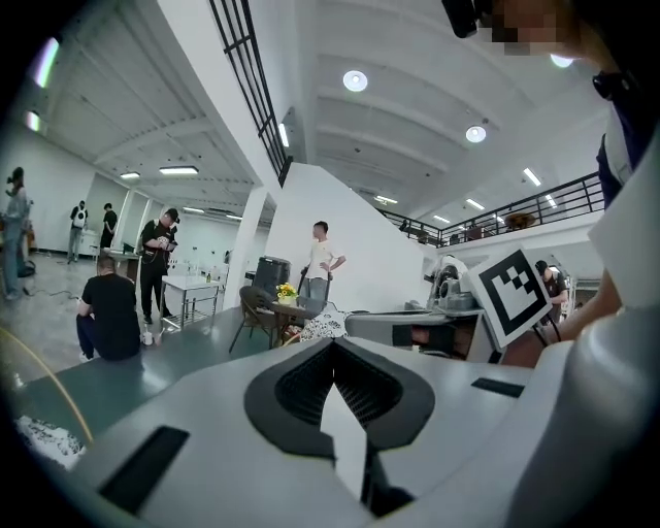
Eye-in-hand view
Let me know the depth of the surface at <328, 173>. 3.4 m from the camera.
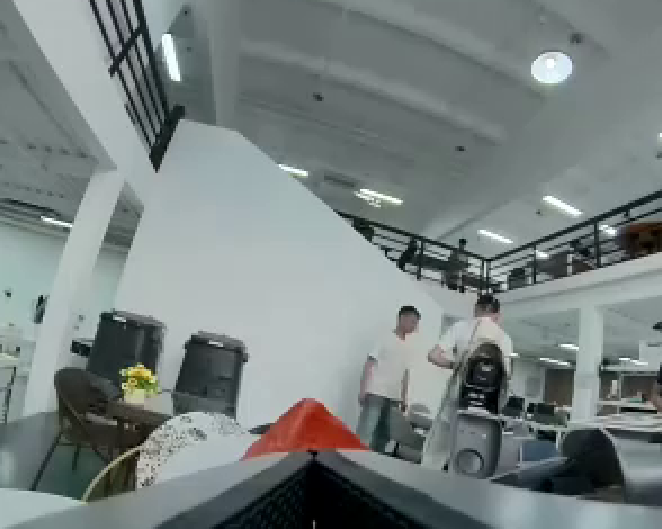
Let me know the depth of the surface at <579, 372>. 3.7 m from the camera.
